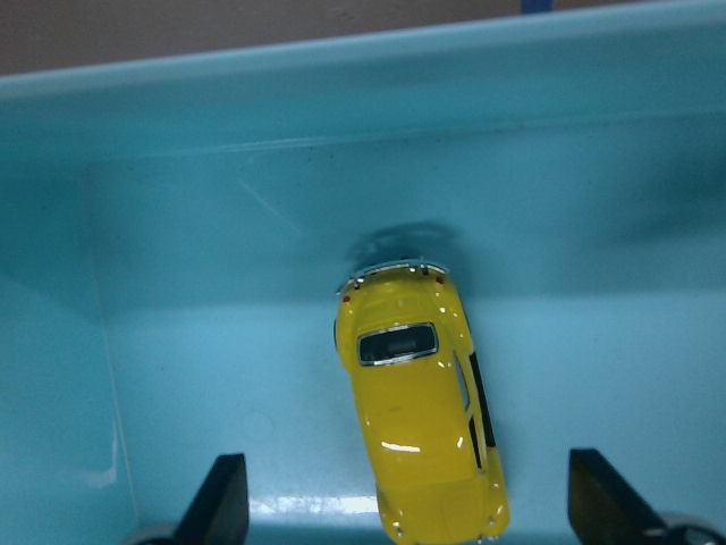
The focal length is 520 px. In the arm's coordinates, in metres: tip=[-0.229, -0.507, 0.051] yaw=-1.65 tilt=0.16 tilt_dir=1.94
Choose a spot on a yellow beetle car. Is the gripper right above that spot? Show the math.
Yellow beetle car: at (404, 345)
Going straight down, the gripper lands at: (407, 448)
Offset right in the picture ≈ -0.001 m
Offset up in the picture ≈ 0.034 m
Picture right, in the arm's axes = (cos(yaw), sin(yaw)) = (cos(-1.65), sin(-1.65)) = (-0.079, -0.997)
Picture up, in the arm's axes = (-sin(yaw), cos(yaw)) = (0.997, -0.079)
Move = offset right * picture right + offset up * picture up = -0.001 * (-0.079, -0.997) + 0.034 * (0.997, -0.079) = (0.034, -0.002) m
Target = tip + move = (-0.229, -0.507) + (0.034, -0.002) = (-0.195, -0.509) m
Length of the move = sqrt(0.034^2 + (-0.002)^2) = 0.034 m
Lined up (within 0.02 m)? 0.034 >= 0.02, so no
